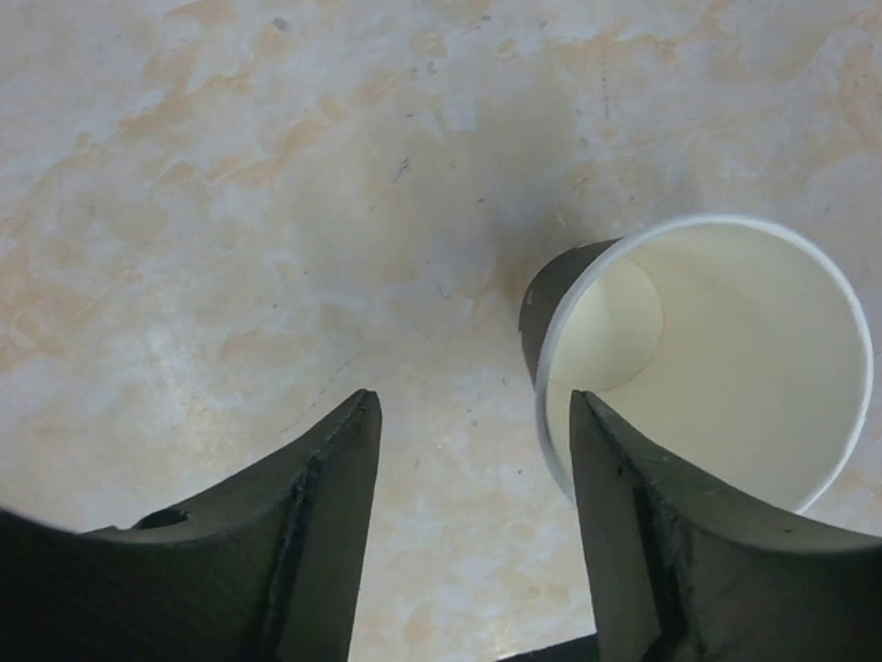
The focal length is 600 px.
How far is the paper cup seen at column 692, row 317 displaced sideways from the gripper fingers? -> Looks like 3.2in right.
